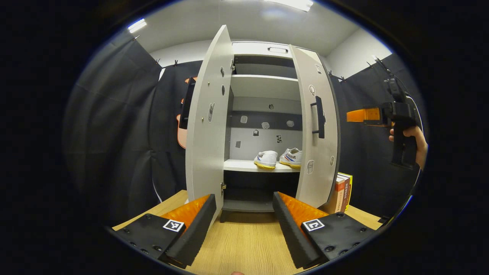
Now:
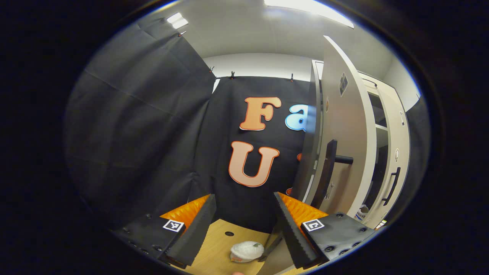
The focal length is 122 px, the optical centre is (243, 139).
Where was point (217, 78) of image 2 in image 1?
[162, 67]
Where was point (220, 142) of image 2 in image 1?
[168, 120]
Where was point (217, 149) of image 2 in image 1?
[167, 127]
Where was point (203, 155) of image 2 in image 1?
[156, 133]
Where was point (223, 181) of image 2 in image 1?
[176, 153]
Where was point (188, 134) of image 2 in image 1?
[141, 118]
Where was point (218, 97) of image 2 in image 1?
[163, 83]
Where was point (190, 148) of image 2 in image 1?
[144, 129]
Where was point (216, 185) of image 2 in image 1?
[172, 159]
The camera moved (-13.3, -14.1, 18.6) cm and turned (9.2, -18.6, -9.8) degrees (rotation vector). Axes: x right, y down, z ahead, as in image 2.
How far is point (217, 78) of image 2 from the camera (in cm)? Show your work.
Match in image 1: (162, 67)
Lens distortion: too large to triangulate
Depth by eye ≈ 117.9 cm
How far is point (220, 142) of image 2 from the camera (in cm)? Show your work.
Match in image 1: (168, 120)
Lens distortion: too large to triangulate
Depth by eye ≈ 94.8 cm
